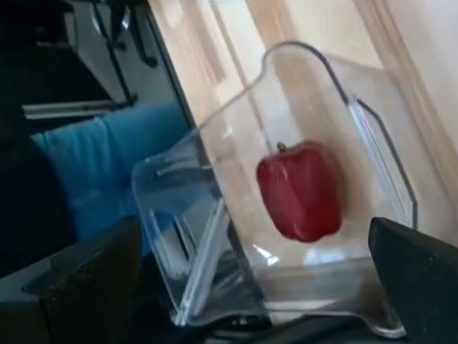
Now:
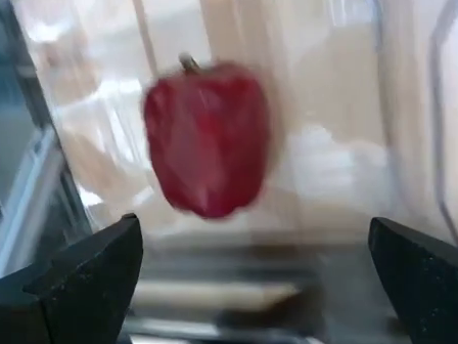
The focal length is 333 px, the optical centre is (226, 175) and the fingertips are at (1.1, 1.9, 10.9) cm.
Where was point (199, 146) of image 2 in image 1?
[287, 195]
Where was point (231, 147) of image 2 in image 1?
[302, 193]
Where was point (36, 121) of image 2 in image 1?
[214, 196]
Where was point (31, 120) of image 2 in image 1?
[212, 196]
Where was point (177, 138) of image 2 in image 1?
[275, 190]
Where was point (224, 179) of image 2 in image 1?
[302, 212]
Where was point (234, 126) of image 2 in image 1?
[301, 179]
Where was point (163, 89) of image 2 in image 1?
[263, 164]
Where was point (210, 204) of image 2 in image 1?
[301, 232]
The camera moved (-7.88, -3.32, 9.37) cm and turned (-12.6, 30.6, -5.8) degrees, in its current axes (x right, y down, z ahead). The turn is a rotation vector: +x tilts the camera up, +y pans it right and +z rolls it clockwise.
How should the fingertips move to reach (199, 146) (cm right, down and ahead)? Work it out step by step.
In image 1: (287, 195)
Lens distortion: small
With the camera's turn undone = (287, 195) rotated by (12.6, -30.6, 5.8) degrees = (104, 116)
Parallax in x = 104 - 199 = -95 px
Pixels from centre = 104 - 226 = -122 px
Depth = (focal length × move right - pixels from centre × move ahead) / parallax = (333 × (-7.88) - (-122) × 9.37) / (-95) = (-2624.04 - (-1143.14)) / (-95) = -1480.9 / (-95) = 15.6 cm
Right of the camera = (x - centre x) × depth / focal length = (199 - 226) × 15.6 / 333 = -1.3 cm
Down from the camera = (y - centre y) × depth / focal length = (146 - 175) × 15.6 / 333 = -1.4 cm
From the fingertips = (right, down, depth) - fingertips = (-1.3, -1.4, 15.6) - (1.1, 1.9, 10.9) = (-2.4, -3.3, 4.7) cm
Between the fingers? no
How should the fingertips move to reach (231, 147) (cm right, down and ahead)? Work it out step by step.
In image 1: (302, 193)
Lens distortion: small
With the camera's turn undone = (302, 193) rotated by (12.6, -30.6, 5.8) degrees = (120, 115)
Parallax in x = 120 - 231 = -111 px
Pixels from centre = 120 - 226 = -106 px
Depth = (focal length × move right - pixels from centre × move ahead) / parallax = (333 × (-7.88) - (-106) × 9.37) / (-111) = (-2624.04 - (-993.22)) / (-111) = -1630.82 / (-111) = 14.7 cm
Right of the camera = (x - centre x) × depth / focal length = (231 - 226) × 14.7 / 333 = 0.2 cm
Down from the camera = (y - centre y) × depth / focal length = (147 - 175) × 14.7 / 333 = -1.2 cm
From the fingertips = (right, down, depth) - fingertips = (0.2, -1.2, 14.7) - (1.1, 1.9, 10.9) = (-0.9, -3.1, 3.8) cm
Between the fingers? no
